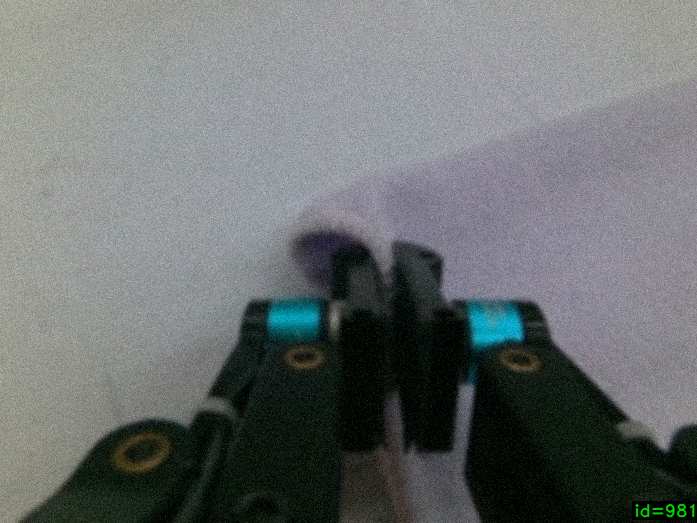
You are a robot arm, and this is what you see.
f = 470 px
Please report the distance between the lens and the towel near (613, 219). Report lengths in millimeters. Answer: 140
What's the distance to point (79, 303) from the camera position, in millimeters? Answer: 107
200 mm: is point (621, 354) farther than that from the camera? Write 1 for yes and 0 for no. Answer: 0
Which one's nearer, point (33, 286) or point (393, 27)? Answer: point (33, 286)
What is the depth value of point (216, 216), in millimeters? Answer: 124
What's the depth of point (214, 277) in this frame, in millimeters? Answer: 115
